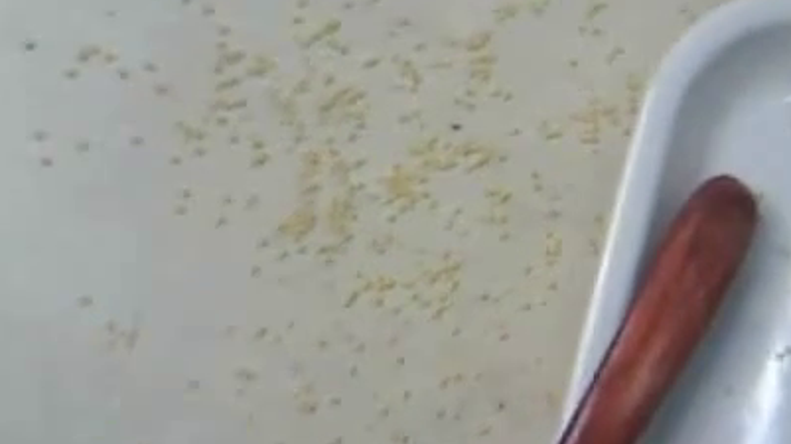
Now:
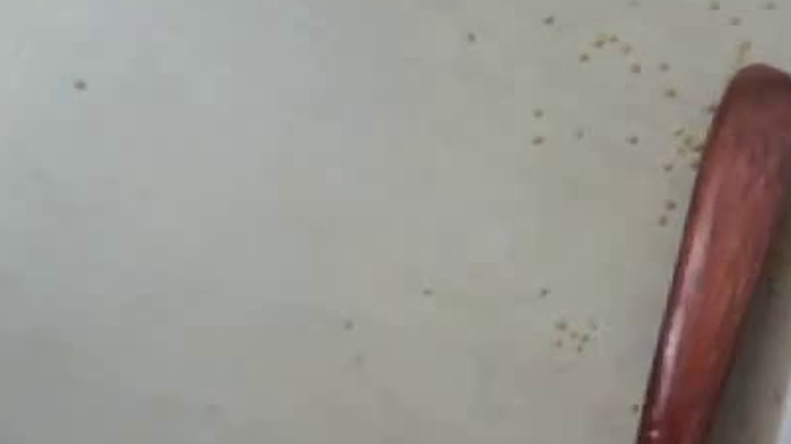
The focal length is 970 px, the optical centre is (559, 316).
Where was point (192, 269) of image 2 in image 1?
out of view
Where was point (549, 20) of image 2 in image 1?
[27, 51]
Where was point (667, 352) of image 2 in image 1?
moved
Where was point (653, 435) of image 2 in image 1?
moved
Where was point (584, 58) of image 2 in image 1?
[71, 79]
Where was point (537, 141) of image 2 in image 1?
[43, 166]
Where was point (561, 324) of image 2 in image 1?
[107, 327]
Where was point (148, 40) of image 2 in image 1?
out of view
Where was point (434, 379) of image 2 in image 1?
[2, 403]
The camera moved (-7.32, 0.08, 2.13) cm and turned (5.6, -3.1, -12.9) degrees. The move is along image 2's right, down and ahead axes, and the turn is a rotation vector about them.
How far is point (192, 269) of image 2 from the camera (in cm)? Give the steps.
In image 1: out of view, so can't triangulate
Estimated depth ≈ 15.9 cm
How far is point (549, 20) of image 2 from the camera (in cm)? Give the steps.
In image 1: (27, 51)
Lens distortion: small
With the camera's turn undone = (27, 51) rotated by (-5.6, 3.1, 12.9) degrees = (164, 56)
Disparity in x = 164 - 549 = -385 px
Pixels from centre = 164 - 559 = -395 px
Depth = (focal length × move right - pixels from centre × move ahead) / disparity = (970 × (-7.32) - (-395) × 2.13) / (-385) = (-7100.4 - (-841.35)) / (-385) = -6259.05 / (-385) = 16.3 cm
